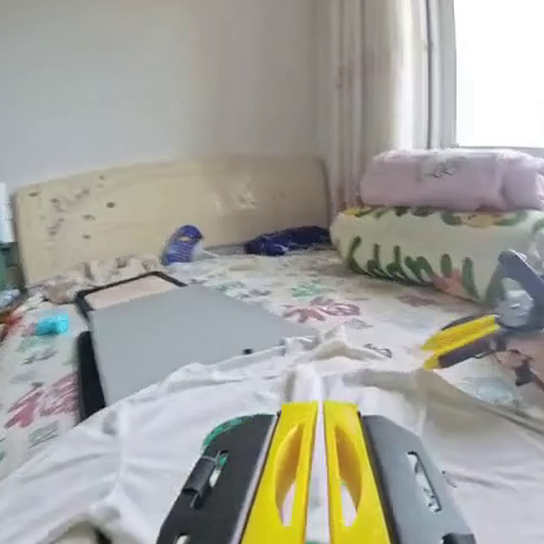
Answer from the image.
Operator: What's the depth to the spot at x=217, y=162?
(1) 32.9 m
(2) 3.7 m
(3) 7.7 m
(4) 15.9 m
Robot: 2
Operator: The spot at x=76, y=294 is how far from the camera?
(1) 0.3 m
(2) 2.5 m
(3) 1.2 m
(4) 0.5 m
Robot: 2
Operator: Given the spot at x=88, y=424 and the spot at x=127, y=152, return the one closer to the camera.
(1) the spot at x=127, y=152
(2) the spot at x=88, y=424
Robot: 2
